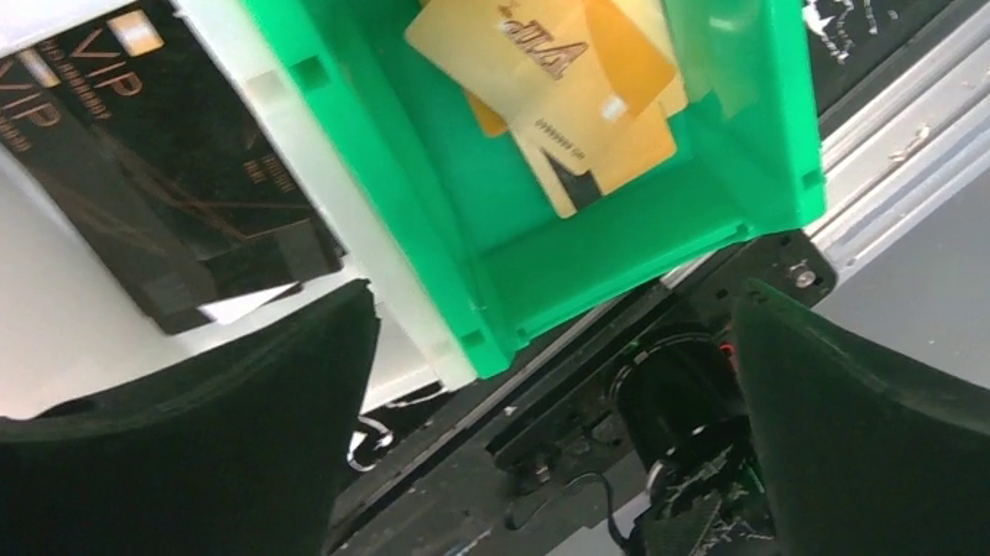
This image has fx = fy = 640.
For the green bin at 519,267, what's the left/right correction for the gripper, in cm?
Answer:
1.4 cm left, approximately.
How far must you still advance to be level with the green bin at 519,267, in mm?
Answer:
Looks like 67 mm.
